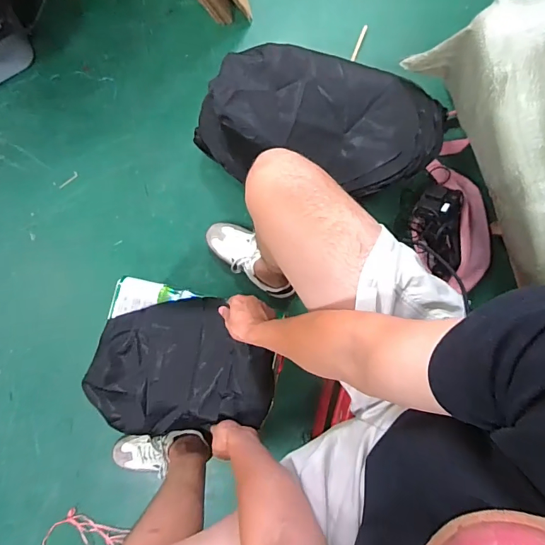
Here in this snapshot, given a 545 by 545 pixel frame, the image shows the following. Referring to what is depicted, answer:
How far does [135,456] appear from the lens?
3.109 ft

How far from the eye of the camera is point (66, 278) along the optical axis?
1.078 metres

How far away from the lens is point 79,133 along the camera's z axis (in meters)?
1.114

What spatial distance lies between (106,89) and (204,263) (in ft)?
1.837

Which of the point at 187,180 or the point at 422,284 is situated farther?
the point at 187,180

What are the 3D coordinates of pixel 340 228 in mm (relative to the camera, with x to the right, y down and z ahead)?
(84, -54, 504)

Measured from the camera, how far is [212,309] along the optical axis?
2.551 feet

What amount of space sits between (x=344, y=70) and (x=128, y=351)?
729 mm

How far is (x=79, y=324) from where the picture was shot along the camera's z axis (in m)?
1.073

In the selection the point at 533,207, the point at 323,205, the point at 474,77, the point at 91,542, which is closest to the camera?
the point at 323,205

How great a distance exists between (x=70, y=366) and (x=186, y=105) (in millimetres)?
737

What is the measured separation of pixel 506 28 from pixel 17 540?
150.0 centimetres

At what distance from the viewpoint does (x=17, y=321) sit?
1076 mm

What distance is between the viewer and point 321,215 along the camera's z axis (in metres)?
0.502

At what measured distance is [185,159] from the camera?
104.3 centimetres

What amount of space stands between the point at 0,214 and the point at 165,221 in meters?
0.467

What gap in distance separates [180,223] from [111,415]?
48.9 cm

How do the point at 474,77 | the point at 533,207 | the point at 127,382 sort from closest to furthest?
the point at 533,207, the point at 474,77, the point at 127,382

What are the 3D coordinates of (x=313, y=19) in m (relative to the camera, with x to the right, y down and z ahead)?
(0.107, -0.665, 1.073)

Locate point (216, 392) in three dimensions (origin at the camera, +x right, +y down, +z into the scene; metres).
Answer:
(-0.107, 0.227, 0.776)

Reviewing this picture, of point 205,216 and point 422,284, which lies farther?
point 205,216

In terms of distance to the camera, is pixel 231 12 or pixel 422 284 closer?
pixel 422 284

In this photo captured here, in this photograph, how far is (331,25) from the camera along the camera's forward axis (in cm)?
106.2
